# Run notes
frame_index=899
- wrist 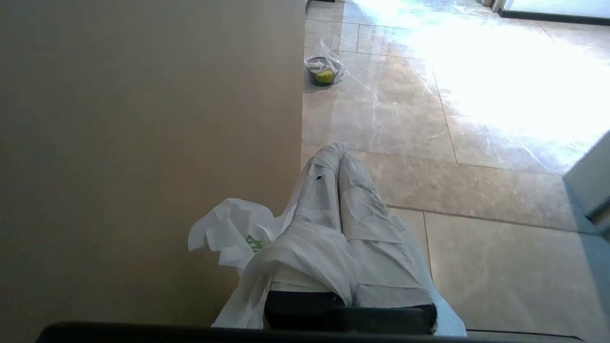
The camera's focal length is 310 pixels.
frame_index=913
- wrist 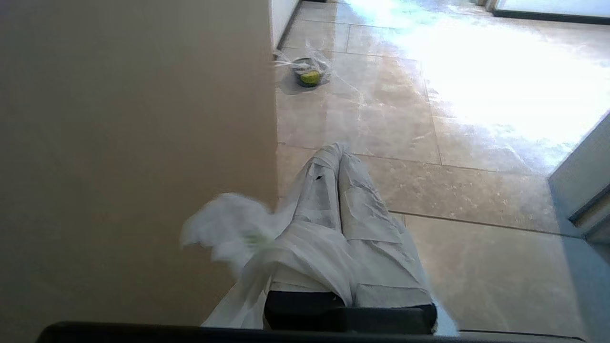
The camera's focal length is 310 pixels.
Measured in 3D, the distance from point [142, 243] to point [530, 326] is 90.5 cm.
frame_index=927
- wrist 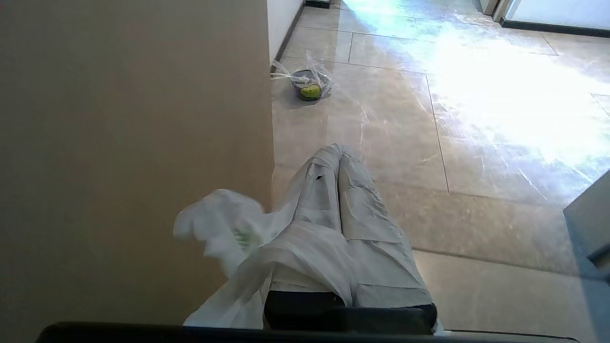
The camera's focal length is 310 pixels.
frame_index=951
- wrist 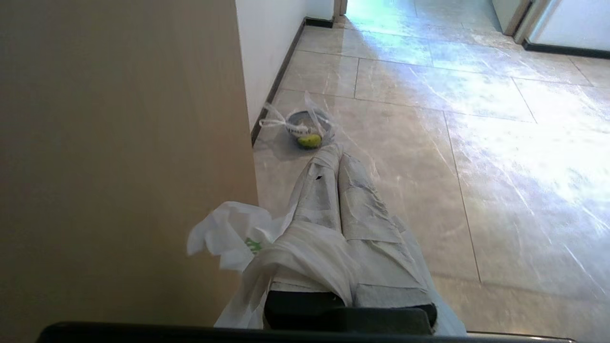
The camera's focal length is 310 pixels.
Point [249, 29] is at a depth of 98.0 cm.
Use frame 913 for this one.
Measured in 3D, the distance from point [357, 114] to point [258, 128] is 76.9 cm.
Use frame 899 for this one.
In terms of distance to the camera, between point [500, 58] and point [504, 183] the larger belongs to point [500, 58].
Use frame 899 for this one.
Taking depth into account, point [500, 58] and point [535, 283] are 140.2 cm apart.
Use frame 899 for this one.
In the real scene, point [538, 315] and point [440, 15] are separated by 205.4 cm, point to point.
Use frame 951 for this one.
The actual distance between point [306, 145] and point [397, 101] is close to 56.1 cm.
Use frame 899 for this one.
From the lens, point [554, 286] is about 82.9 cm away.
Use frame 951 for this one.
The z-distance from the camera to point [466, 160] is 116.6 cm.
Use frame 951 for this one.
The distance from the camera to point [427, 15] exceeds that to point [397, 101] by 76.7 cm.
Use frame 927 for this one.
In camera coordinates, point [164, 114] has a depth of 26.9 cm.
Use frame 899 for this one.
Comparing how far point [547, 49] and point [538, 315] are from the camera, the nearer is point [538, 315].
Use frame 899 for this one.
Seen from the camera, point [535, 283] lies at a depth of 83.2 cm.
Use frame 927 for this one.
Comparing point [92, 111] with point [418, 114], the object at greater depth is point [418, 114].
